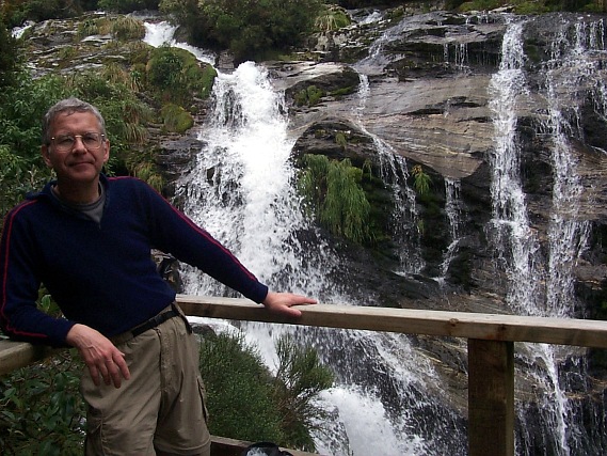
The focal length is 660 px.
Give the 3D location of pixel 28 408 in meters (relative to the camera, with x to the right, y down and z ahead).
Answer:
(-1.08, 0.71, 2.57)

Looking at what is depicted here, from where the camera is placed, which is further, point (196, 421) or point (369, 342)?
point (369, 342)

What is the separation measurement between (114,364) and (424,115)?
943 centimetres

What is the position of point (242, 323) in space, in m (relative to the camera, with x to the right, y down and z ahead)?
(-0.75, 1.16, 8.06)

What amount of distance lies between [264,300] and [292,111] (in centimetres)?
1030

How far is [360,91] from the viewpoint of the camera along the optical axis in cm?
1227

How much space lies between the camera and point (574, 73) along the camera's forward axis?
433 inches

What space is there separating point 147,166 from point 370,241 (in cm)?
381

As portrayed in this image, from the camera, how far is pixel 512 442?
6.63 ft

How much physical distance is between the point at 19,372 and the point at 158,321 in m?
0.82

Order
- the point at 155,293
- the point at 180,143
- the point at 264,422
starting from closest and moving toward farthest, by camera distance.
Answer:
the point at 155,293 < the point at 264,422 < the point at 180,143

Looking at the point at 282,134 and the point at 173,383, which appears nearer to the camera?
the point at 173,383

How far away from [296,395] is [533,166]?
567cm

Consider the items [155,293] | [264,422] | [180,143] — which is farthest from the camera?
[180,143]

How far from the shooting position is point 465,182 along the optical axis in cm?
932

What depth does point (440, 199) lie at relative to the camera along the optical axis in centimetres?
931

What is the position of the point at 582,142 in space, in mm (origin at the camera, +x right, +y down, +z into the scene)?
(4152, -1269, 9890)

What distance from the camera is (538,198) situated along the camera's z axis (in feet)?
30.5

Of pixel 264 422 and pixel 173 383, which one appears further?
pixel 264 422

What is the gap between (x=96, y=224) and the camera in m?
1.92

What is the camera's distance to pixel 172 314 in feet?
6.77

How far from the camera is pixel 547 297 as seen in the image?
27.7 feet

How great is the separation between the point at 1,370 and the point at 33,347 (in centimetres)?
12
